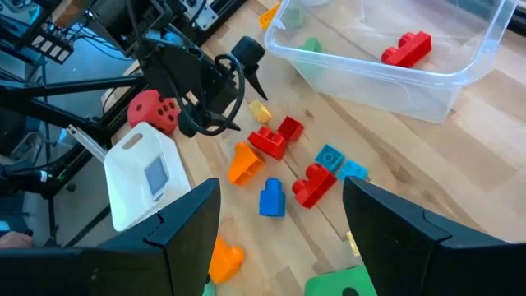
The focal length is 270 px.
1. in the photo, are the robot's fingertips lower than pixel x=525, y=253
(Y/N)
N
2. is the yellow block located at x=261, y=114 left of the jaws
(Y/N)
Y
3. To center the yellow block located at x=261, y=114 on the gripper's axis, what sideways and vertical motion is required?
left: 0.4 inches and down: 2.4 inches
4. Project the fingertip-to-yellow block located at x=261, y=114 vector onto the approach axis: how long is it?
15.2 inches
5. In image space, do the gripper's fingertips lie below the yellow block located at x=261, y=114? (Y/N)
Y
